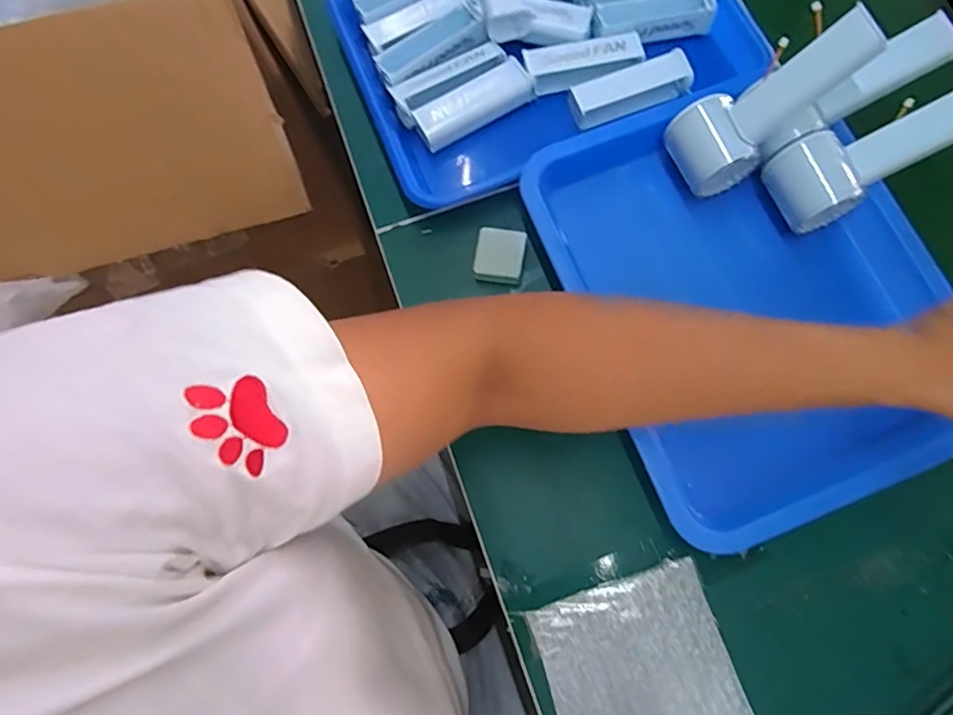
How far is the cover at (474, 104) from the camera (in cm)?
47.3
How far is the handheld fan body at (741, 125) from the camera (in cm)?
41.5
